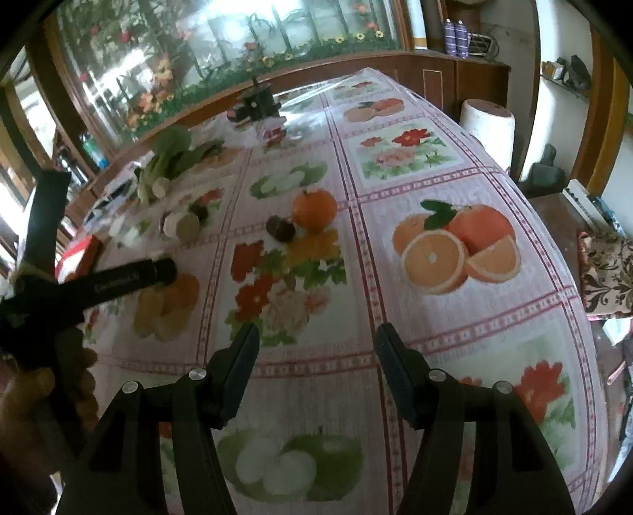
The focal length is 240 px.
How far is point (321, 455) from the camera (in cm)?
9.8
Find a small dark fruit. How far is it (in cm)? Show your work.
Pixel: (281, 229)
Edges: (266, 221), (294, 237)
Size in the image = sqrt((294 - 266)^2 + (237 - 221)^2) = 32 px
Physical size ≈ 2.6 cm
Distance from the camera = focal length * physical size / size in the image = 240 * 2.6 / 32 = 19.5 cm
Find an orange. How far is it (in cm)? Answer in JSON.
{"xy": [315, 209], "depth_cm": 17.1}
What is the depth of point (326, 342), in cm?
13.5
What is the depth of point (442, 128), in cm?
20.9
